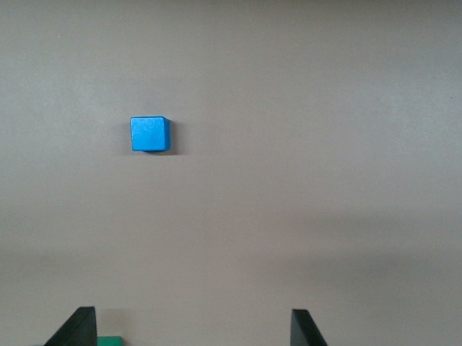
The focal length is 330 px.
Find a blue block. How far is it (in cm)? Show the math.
Location: (150, 134)
Edges: (150, 116), (150, 152)
Span in pixels = 152 − 116 = 36 px
Physical span ≈ 5.1 cm
Distance from the camera = focal length × physical span ÷ span in pixels = 330 × 5.1 ÷ 36 = 46.7 cm
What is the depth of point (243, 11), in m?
0.500
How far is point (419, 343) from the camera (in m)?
0.577
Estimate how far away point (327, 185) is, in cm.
53.8
